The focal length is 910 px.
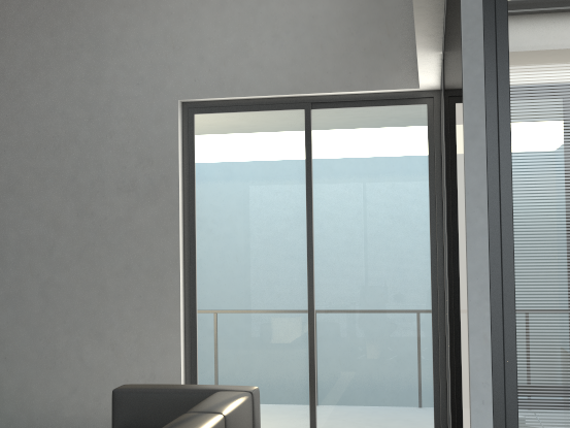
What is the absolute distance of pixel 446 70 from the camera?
454 centimetres

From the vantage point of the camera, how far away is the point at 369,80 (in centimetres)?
687

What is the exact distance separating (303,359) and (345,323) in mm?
424

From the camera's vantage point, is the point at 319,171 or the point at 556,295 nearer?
the point at 556,295

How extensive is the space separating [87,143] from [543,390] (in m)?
5.54

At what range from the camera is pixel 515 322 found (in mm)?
2228

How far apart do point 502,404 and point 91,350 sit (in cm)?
536

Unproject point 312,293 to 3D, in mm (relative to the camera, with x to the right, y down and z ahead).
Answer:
(211, 605, 6983)

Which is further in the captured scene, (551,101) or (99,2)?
(99,2)

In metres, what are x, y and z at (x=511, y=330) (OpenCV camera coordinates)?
(0.55, 0.28, 2.23)

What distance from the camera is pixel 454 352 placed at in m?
4.32

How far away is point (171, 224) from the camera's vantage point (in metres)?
7.07

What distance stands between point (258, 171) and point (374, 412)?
203cm

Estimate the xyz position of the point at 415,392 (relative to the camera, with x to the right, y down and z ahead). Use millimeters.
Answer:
(974, 1329, 6860)

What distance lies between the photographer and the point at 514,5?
7.41 feet

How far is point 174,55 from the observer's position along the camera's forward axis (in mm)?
7118

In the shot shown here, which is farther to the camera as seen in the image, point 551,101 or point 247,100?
point 247,100

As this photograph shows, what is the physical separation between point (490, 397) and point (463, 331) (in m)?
0.65

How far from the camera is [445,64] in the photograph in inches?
188

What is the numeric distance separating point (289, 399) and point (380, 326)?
35.3 inches

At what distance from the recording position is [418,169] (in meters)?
6.92
